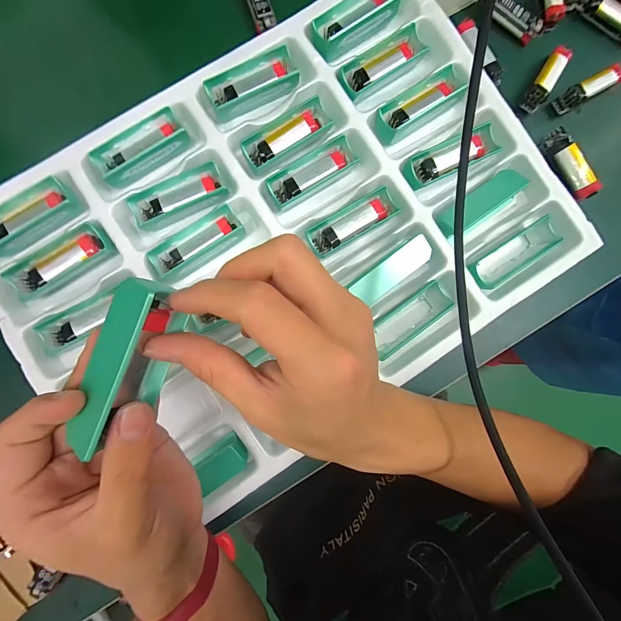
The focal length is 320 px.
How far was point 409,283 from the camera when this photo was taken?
0.28 meters

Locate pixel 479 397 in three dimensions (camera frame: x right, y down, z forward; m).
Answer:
(0.100, 0.052, 0.190)

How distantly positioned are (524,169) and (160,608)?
0.42 metres

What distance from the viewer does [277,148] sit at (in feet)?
0.91

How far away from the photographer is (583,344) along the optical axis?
0.63m

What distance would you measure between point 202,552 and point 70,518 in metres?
0.10

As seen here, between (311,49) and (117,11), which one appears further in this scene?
(117,11)

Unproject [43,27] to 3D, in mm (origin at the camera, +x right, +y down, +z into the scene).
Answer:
(-552, -584, 660)

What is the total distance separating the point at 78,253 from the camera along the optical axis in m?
0.27

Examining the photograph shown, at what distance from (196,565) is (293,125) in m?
0.34

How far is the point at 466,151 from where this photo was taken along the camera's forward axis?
201mm

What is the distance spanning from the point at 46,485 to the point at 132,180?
23.4 centimetres

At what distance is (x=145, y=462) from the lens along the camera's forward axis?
0.14 metres

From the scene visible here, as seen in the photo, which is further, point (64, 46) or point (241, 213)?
point (64, 46)

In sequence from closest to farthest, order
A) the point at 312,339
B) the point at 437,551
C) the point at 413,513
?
1. the point at 312,339
2. the point at 437,551
3. the point at 413,513

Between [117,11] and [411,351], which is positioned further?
[117,11]

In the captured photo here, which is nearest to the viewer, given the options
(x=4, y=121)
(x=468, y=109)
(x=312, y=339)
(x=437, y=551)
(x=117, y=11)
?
(x=312, y=339)

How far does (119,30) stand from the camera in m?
0.77

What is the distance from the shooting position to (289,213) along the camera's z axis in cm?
28.7

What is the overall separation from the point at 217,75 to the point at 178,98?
0.04 meters

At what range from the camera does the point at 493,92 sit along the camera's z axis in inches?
11.03

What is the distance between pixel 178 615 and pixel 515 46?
53.5 centimetres

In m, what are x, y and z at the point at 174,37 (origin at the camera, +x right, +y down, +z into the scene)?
(-0.356, -0.716, 0.838)
